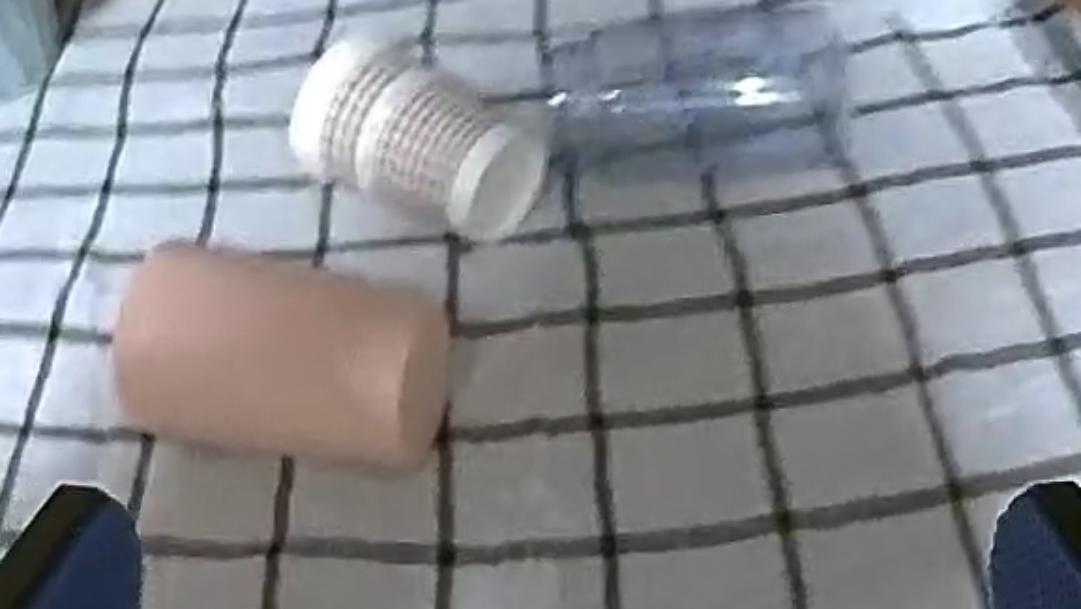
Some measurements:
If you were moving the pink cup at (287, 355) instead, would you move it left or right, as the camera sees it, to put it dead centre?

right

Picture a shutter sliding up over the image from the bottom. Which gets covered first: the white patterned cup at (418, 139) or the pink cup at (287, 355)?

the pink cup

